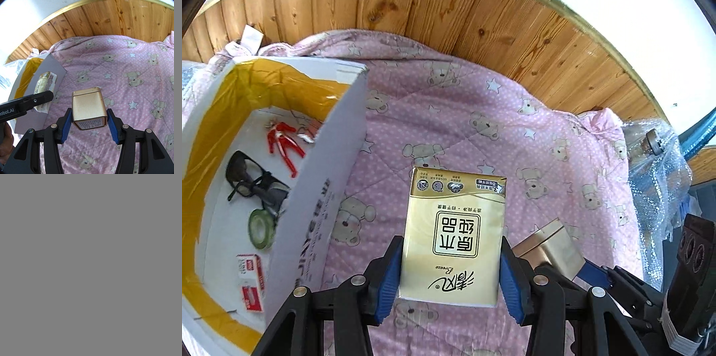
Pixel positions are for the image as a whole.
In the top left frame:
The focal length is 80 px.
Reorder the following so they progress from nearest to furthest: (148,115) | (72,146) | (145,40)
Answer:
(148,115) < (72,146) < (145,40)

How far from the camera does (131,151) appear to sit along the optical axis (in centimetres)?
4.2

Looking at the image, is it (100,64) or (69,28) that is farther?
(69,28)

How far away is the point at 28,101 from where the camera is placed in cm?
9.1

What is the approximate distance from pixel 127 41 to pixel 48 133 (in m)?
0.374

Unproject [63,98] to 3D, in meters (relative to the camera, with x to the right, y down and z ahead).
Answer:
(-0.086, 0.042, 0.293)

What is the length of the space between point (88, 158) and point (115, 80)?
0.819ft

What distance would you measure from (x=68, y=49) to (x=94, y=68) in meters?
0.204

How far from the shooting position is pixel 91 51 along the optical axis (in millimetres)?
340

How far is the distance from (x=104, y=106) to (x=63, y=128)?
0.190 ft

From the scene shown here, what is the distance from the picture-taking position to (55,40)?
414 millimetres

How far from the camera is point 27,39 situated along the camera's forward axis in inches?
15.77

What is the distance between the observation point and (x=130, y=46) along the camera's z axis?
271 millimetres

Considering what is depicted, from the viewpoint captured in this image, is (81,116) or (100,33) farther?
(100,33)

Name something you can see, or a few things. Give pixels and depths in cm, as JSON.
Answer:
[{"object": "box", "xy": [52, 69], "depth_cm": 28.1}, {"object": "pink bear-print quilt", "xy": [143, 67], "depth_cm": 22.9}, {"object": "gold square tin", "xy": [88, 105], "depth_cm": 10.9}]

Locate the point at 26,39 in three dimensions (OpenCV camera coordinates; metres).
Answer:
(-0.440, -0.348, 0.402)

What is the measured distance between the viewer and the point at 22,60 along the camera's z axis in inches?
24.04

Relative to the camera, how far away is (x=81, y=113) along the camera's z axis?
0.104 metres
